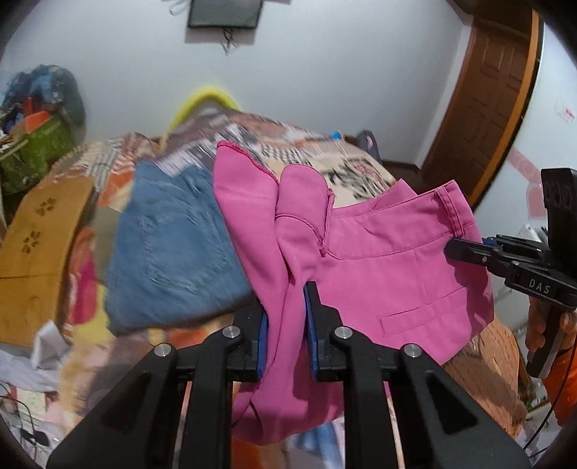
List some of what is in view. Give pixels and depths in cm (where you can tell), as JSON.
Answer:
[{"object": "pink pants", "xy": [390, 267], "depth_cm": 16.0}, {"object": "cardboard box", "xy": [37, 245]}, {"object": "wooden door", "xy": [486, 101]}]

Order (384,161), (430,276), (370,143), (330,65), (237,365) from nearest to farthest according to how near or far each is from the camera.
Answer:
(237,365) → (430,276) → (330,65) → (370,143) → (384,161)

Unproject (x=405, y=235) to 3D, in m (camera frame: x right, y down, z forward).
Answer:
(0.101, 0.001, 0.177)

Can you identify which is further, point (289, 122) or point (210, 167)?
point (289, 122)

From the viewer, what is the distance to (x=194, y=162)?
496mm

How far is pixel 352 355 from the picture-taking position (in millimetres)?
65

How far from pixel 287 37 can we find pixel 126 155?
1.132m

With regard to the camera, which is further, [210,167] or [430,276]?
[210,167]

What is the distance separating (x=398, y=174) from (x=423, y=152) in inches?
18.30

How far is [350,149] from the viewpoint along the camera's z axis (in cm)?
65.8

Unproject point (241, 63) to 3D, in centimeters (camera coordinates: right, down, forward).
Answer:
(-28.1, -101.8, 104.9)

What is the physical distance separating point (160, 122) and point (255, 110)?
0.624 meters

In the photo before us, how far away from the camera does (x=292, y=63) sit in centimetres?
113.7

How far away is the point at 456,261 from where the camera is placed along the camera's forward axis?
16.3cm

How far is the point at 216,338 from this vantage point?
7.3 cm

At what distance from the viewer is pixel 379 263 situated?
0.523 feet

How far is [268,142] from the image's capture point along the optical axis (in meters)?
0.596

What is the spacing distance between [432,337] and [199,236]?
289mm
